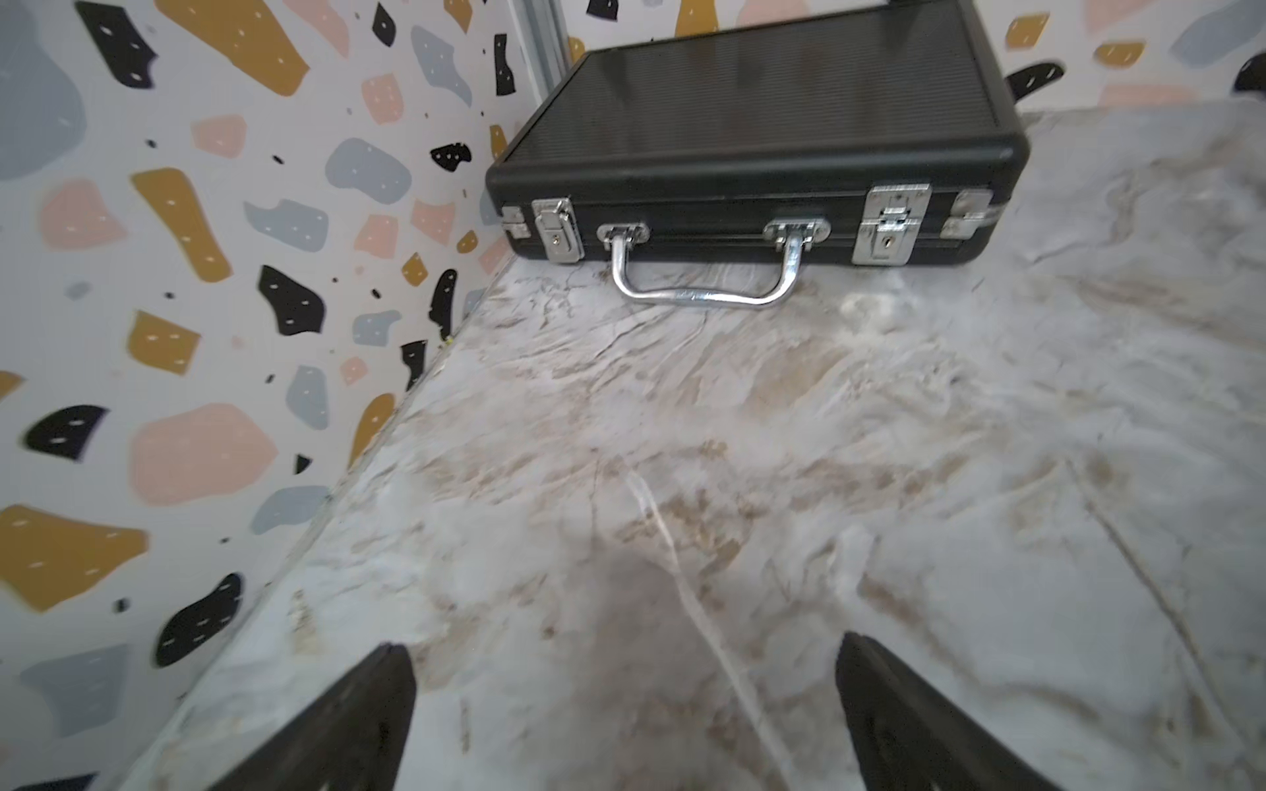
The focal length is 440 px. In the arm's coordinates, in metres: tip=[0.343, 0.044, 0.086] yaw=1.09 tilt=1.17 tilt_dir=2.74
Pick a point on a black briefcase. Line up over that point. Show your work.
Black briefcase: at (753, 138)
Where the gripper would land: (666, 717)
Offset right in the image ≈ 0.071 m
Offset up in the image ≈ 0.243 m
Image right, in the arm's axes = (cos(yaw), sin(yaw)) = (cos(1.09), sin(1.09)) = (0.462, 0.887)
Image up, in the arm's axes = (-sin(yaw), cos(yaw)) = (-0.887, 0.462)
Move = offset right · image right + offset up · image up = 0.071 · (0.462, 0.887) + 0.243 · (-0.887, 0.462) = (-0.183, 0.175) m
New position = tip + move = (0.343, 0.044) + (-0.183, 0.175) = (0.160, 0.219) m
Length of the move = √((-0.183)² + 0.175²) = 0.253 m
Already lined up (within 0.02 m)? 0.253 ≥ 0.02, so no
